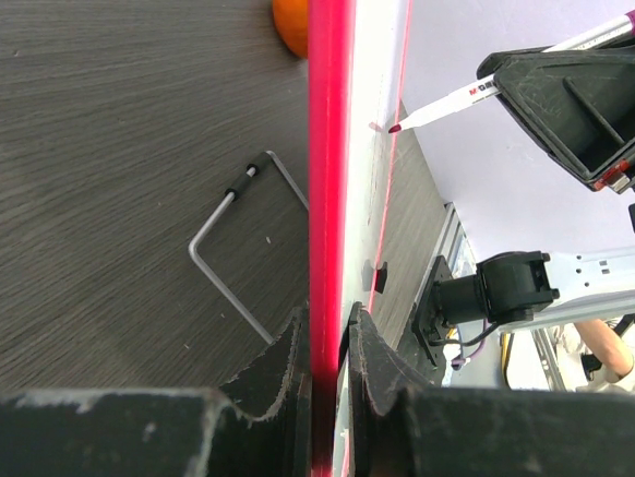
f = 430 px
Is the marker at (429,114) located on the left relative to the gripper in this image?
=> No
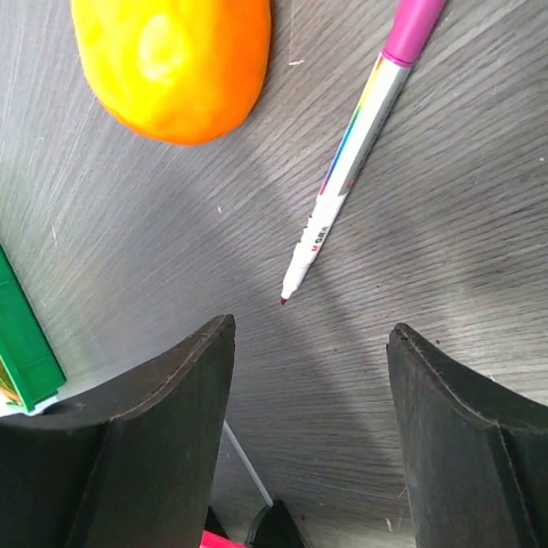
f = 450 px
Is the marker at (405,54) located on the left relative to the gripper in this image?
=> No
